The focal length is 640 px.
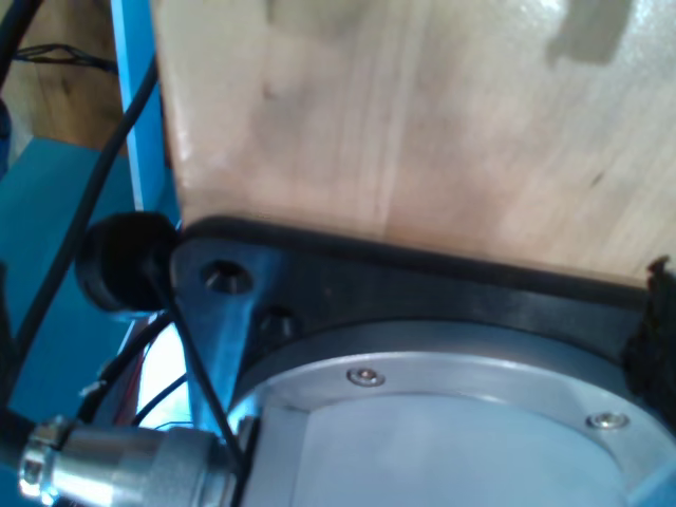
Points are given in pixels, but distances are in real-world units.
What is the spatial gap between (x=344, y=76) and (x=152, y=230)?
0.066 meters

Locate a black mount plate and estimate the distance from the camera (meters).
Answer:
(443,285), 0.134 meters

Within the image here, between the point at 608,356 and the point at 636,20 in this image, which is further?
the point at 608,356

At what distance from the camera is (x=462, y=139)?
0.375 ft

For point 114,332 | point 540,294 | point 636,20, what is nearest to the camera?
point 636,20

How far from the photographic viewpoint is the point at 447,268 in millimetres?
133

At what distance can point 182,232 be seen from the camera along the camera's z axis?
140 mm

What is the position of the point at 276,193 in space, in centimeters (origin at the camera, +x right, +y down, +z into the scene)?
(-1.2, -1.3, 13.0)

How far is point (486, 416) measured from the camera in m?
0.144

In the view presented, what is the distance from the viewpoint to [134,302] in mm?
147

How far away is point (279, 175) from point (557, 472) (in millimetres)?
88

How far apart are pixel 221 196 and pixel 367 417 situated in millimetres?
61

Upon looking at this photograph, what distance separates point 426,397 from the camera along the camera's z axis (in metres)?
0.147

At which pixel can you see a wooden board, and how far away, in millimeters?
[400,117], 113 millimeters

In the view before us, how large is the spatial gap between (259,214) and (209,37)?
39 millimetres

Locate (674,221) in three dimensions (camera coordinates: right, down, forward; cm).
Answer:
(6.3, -0.7, 12.1)

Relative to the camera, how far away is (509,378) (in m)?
0.137

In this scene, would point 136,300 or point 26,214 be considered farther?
point 26,214

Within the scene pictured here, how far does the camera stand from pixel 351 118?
0.375ft
